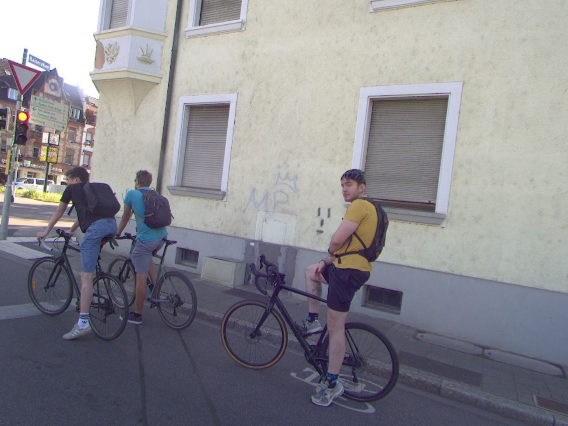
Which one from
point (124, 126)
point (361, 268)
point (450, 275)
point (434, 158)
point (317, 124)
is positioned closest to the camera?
point (361, 268)

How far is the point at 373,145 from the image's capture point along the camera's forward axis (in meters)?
6.98

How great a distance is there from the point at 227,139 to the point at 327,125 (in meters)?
2.12

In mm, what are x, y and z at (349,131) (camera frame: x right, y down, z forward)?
(1105, -1327, 7004)

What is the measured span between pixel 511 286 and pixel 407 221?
1.58 metres

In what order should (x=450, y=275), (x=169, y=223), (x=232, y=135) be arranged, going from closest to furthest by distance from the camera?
(x=169, y=223), (x=450, y=275), (x=232, y=135)

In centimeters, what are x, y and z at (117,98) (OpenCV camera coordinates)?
(-399, -265, 946)

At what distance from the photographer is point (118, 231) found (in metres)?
4.35

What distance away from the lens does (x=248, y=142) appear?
25.9 feet

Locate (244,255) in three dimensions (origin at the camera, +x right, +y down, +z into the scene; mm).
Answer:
(-761, 773, 7705)

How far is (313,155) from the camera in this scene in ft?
23.9

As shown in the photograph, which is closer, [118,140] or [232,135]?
[232,135]

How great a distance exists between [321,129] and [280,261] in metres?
2.37

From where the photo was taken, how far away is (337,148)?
7.11m

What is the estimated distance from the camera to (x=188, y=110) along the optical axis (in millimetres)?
8773

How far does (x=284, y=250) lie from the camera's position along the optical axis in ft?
24.2

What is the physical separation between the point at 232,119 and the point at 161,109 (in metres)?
2.02

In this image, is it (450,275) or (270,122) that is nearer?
(450,275)

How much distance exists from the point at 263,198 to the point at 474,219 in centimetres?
350

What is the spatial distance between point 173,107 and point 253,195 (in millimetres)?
2868

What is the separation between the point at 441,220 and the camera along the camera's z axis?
624cm

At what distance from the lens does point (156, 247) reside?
4.90 metres

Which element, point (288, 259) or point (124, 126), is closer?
point (288, 259)
